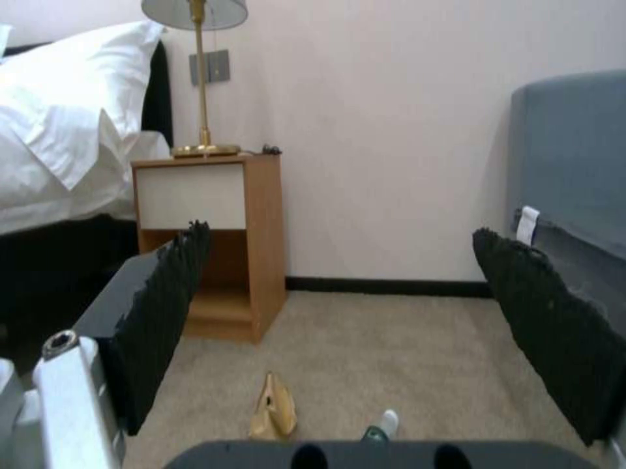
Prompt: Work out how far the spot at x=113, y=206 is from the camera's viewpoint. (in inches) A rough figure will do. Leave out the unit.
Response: 38

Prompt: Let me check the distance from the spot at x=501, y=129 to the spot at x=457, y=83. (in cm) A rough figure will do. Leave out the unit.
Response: 20

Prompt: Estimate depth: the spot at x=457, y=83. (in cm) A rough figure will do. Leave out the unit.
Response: 114

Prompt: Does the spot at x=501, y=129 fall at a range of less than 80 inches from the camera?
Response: yes

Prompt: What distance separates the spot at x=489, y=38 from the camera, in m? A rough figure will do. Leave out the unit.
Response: 1.10

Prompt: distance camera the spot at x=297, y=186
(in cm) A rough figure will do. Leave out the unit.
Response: 131

